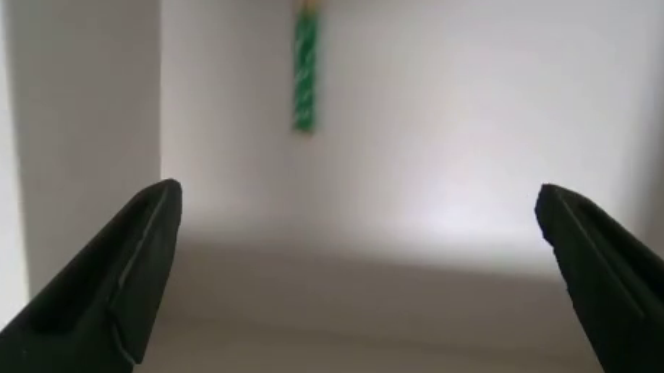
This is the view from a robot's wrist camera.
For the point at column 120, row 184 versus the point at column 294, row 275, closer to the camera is the point at column 120, row 184.
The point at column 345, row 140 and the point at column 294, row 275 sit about 105 mm from each other.
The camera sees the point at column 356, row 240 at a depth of 341 mm.
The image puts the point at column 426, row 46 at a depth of 312 mm.
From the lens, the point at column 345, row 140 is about 327 mm away.
